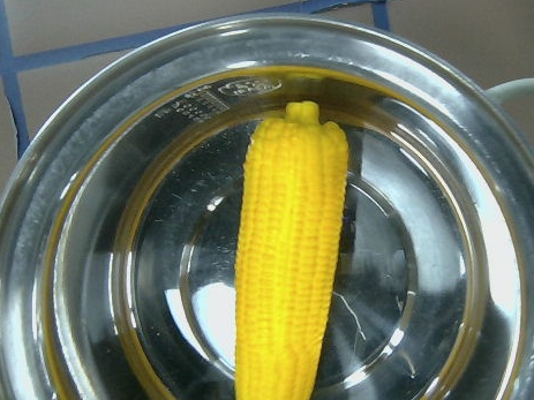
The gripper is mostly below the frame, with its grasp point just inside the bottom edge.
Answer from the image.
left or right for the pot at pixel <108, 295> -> Left.
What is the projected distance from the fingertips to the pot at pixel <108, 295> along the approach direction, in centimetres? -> 10.8 centimetres.
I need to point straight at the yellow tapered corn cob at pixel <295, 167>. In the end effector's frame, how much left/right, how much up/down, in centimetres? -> Left by 3.3 centimetres, then up by 6.3 centimetres.
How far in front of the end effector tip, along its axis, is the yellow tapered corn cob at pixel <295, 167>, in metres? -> 0.090 metres.
